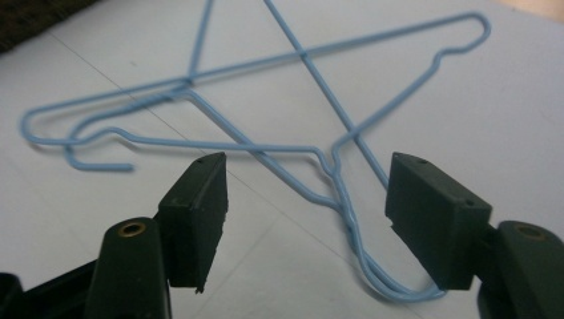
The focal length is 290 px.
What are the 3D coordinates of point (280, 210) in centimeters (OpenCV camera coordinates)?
(-0.1, 3.3, 18.4)

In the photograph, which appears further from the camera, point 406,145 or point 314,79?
point 314,79

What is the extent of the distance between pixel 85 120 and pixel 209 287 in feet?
0.531

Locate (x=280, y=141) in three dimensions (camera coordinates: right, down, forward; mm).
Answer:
(-1, -13, 210)

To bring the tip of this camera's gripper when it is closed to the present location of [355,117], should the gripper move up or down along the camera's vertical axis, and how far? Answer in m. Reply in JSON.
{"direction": "up", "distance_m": 0.038}

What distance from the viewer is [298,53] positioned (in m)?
0.253

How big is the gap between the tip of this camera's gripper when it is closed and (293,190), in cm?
7.9

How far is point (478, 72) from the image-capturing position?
0.780 feet

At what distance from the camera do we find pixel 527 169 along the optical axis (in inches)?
7.58

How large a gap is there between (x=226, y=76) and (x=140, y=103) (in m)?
0.072

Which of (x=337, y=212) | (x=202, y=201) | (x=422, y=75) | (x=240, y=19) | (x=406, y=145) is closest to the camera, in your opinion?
(x=202, y=201)

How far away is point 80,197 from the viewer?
19.1 centimetres

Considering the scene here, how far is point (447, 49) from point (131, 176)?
27.6 cm

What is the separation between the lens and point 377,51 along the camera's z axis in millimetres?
253

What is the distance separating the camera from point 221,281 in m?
0.164

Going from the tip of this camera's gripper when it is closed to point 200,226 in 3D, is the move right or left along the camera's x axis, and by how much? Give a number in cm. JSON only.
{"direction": "left", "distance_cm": 2.8}

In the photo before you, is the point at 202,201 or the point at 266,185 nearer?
the point at 202,201

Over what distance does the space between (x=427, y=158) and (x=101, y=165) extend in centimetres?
22.6

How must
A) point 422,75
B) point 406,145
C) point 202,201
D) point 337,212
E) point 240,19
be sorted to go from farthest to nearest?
point 240,19 > point 422,75 > point 406,145 > point 337,212 > point 202,201

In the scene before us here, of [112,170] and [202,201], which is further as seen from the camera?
[112,170]

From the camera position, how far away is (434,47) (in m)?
0.254

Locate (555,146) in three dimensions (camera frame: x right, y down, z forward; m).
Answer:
(0.191, -0.008, 0.201)

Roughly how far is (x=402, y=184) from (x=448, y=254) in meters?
0.026

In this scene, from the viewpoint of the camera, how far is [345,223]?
0.179m

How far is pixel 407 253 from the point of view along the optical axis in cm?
16.9

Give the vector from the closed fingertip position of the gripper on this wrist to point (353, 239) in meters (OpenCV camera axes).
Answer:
(0.034, 0.042, 0.061)

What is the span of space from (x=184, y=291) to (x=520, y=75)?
0.297 meters
